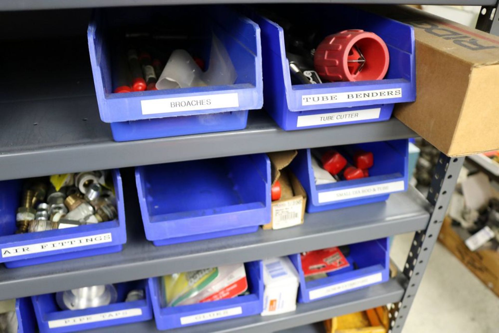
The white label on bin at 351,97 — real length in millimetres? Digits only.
125
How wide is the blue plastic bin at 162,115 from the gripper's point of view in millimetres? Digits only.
205
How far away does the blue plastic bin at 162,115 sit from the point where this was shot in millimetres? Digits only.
643
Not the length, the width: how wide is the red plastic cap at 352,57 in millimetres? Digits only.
66
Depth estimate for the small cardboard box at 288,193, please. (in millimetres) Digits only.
864
